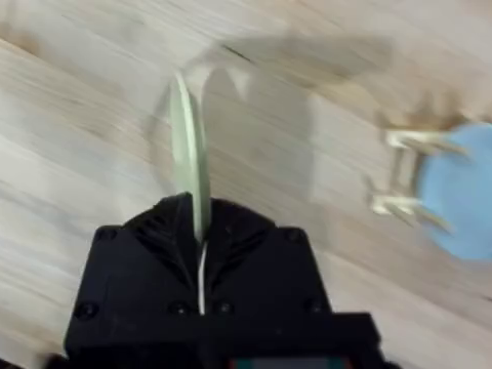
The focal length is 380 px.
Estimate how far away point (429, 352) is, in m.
0.434
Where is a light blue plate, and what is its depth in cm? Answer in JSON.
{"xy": [469, 185], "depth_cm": 31.4}
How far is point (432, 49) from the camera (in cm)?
34.3
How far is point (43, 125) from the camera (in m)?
0.385
